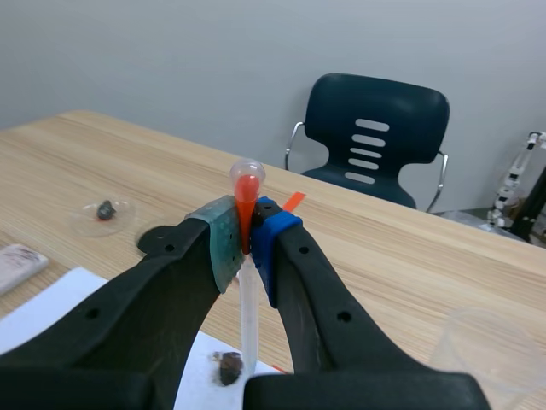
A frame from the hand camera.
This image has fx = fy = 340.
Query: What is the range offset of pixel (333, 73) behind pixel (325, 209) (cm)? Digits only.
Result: 50.8
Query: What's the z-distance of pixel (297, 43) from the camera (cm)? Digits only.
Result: 110.9
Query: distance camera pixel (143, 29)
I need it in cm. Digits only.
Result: 100.8
